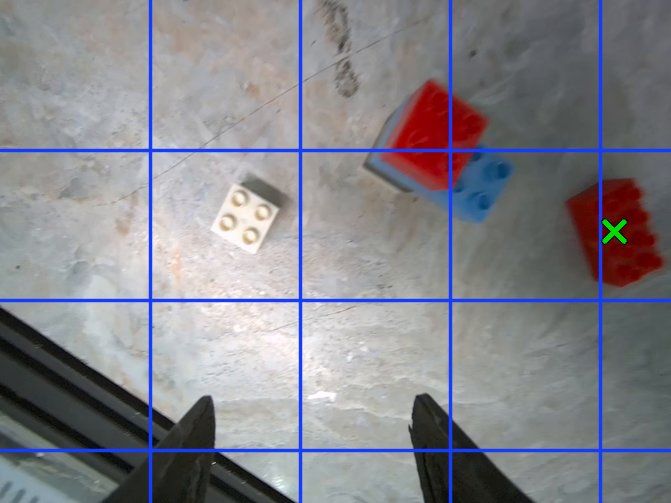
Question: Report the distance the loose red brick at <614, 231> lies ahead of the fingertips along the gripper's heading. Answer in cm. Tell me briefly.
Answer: The loose red brick at <614, 231>: 11.1 centimetres.

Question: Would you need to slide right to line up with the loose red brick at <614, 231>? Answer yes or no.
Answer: Yes.

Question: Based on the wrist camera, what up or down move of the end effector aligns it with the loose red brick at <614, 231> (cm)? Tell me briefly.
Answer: I'd say 1.3 centimetres up.

